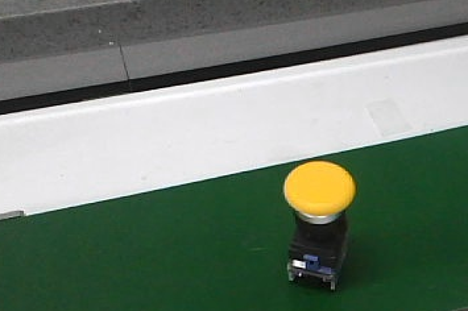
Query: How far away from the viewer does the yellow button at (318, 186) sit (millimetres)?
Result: The depth is 341 mm.
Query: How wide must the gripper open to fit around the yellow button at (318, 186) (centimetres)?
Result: Somewhere near 4 cm.
